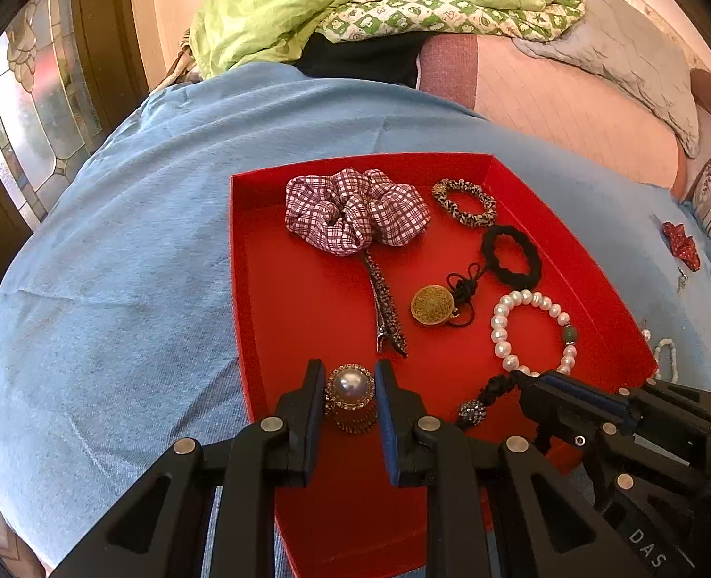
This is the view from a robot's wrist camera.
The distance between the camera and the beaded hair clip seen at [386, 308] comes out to 15 cm.
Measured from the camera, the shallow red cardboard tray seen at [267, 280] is 17 cm away.
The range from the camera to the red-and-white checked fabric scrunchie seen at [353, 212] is 16 cm.
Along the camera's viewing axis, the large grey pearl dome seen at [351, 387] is 12 cm out.
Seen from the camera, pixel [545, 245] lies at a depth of 21 cm.
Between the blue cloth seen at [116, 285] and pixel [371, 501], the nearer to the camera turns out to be pixel [371, 501].
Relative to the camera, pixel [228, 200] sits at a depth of 22 cm.
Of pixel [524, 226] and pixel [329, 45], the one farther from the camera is pixel [329, 45].
